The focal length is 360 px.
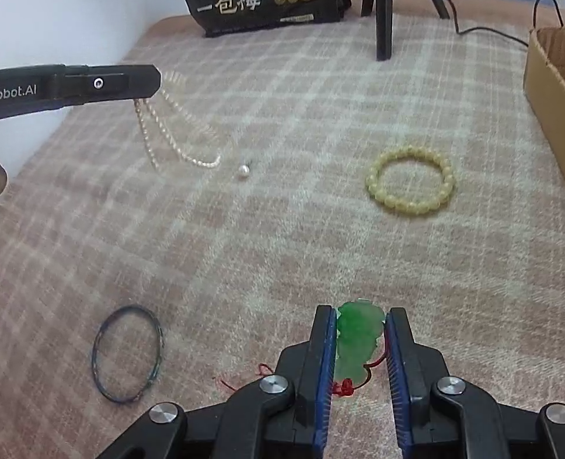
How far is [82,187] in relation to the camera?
34.9 centimetres

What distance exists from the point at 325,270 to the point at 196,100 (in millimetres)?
265

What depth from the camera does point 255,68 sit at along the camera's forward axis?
15.10 inches

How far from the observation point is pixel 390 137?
0.257 metres

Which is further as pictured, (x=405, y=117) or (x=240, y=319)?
(x=405, y=117)

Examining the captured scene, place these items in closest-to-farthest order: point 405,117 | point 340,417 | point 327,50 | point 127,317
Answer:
point 340,417 → point 127,317 → point 405,117 → point 327,50

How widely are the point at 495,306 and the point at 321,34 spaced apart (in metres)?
0.379

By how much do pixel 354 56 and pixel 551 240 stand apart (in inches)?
10.83

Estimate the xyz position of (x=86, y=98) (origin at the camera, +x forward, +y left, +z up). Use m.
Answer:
(0.138, 0.092, 0.057)

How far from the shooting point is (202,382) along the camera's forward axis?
190mm

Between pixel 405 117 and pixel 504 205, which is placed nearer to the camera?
pixel 504 205

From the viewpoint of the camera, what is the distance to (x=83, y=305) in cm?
25.5

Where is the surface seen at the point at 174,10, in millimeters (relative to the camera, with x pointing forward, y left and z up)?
(643, 255, 457)

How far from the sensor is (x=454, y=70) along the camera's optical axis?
28.7 cm

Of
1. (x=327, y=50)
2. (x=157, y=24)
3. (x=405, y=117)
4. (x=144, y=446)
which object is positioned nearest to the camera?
(x=144, y=446)

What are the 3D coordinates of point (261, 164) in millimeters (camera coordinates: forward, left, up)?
(279, 17, 50)

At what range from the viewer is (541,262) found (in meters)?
0.163

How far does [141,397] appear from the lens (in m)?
0.197

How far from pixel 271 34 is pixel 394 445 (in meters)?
0.478

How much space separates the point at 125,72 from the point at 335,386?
0.169 meters

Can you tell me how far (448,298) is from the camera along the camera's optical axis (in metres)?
0.173

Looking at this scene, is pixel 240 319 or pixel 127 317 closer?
pixel 240 319

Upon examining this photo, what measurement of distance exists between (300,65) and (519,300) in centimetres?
31.8
